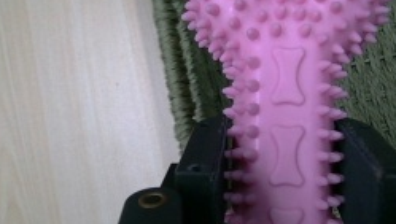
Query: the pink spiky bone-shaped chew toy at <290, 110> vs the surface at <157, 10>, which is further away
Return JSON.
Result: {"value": "surface at <157, 10>"}
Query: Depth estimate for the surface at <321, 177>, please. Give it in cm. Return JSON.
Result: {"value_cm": 7.1}
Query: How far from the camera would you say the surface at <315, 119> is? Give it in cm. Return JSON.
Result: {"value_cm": 7.4}
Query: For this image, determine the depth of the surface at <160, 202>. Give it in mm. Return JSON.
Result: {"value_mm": 67}
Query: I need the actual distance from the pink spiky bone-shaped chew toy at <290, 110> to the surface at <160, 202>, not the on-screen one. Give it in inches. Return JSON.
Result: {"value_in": 1.3}
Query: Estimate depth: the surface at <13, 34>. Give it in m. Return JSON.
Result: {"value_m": 0.313}
